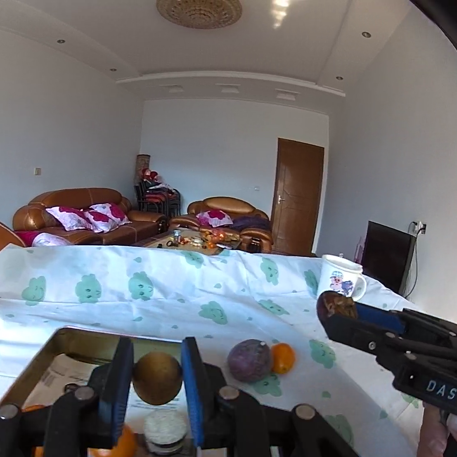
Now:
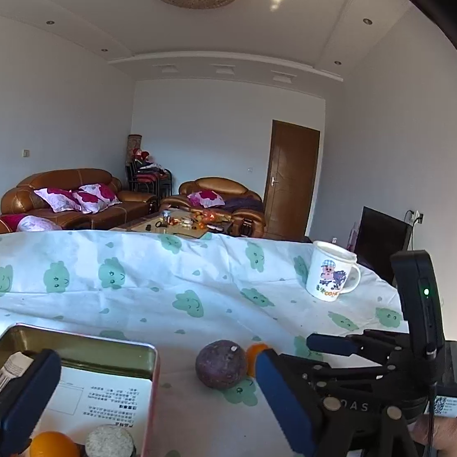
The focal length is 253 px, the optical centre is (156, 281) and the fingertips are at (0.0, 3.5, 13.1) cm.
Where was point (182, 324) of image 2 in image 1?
[210, 330]
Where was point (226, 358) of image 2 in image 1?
[256, 352]
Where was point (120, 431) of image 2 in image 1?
[173, 414]
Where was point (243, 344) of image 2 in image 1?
[268, 343]
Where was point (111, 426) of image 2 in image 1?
[164, 410]
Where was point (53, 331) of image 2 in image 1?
[101, 333]
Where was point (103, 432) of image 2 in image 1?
[157, 415]
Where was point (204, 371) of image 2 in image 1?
[236, 366]
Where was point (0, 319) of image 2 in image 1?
[40, 325]
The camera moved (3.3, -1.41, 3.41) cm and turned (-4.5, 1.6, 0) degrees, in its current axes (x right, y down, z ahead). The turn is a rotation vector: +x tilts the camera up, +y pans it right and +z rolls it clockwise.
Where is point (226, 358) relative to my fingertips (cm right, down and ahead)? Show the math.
In image 1: (256, 352)
Lens distortion: too large to triangulate
Estimated depth ≈ 20.7 cm
Right of the camera ≈ 6.1 cm
Down from the camera ≈ 6.7 cm
From the fingertips = (right, down, depth) - fingertips = (6.1, 6.7, 20.7) - (0.0, 3.5, 13.1) = (6.1, 3.2, 7.6) cm
Between the fingers? no
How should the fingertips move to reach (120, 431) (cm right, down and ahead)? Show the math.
In image 1: (173, 414)
Lens distortion: too large to triangulate
Estimated depth ≈ 15.0 cm
Right of the camera ≈ -2.5 cm
Down from the camera ≈ 10.2 cm
From the fingertips = (right, down, depth) - fingertips = (-2.5, 10.2, 15.0) - (0.0, 3.5, 13.1) = (-2.5, 6.7, 1.9) cm
Between the fingers? no
